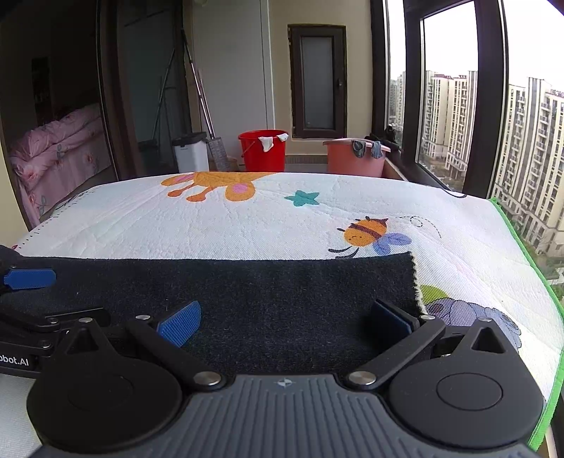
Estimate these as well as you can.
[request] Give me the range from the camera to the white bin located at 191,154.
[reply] about 59.9 inches
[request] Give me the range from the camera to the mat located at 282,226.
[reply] about 11.1 inches
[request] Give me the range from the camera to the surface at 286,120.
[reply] about 77.4 inches
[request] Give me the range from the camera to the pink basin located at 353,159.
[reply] about 54.0 inches
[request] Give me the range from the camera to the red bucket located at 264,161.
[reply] about 66.6 inches
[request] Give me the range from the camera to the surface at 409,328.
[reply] about 3.5 inches
